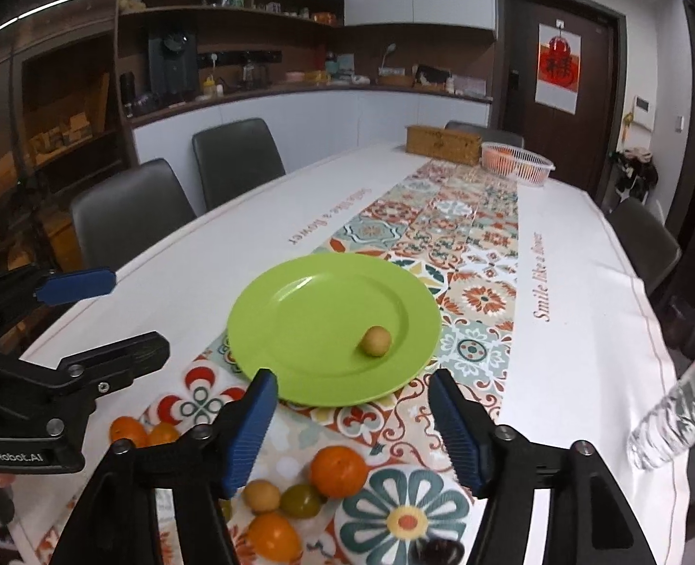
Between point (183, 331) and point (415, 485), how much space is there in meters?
0.290

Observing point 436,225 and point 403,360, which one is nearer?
point 403,360

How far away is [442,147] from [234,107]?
33.06 inches

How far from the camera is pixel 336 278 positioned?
36.6cm

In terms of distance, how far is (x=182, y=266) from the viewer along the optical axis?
41.8 cm

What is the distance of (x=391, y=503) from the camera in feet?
0.553

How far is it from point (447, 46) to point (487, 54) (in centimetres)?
28.4

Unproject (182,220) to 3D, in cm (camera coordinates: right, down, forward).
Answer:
(-51.5, -19.8, 81.4)

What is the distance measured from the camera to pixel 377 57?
176.3cm

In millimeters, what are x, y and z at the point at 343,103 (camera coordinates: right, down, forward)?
(-29, -1138, 1642)

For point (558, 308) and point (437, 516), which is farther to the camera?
point (558, 308)

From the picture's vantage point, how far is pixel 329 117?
5.162 feet

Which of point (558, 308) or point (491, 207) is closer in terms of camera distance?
point (558, 308)

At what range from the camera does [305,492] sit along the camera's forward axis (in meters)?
0.159

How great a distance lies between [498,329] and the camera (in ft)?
0.996

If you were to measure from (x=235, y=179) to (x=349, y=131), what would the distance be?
107.7 centimetres

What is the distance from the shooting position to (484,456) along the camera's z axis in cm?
6.7

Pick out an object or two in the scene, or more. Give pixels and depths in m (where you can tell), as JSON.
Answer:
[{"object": "tan fruit", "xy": [262, 495], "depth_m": 0.155}, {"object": "green plate", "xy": [301, 318], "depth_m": 0.317}, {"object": "water bottle", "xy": [681, 410]}]
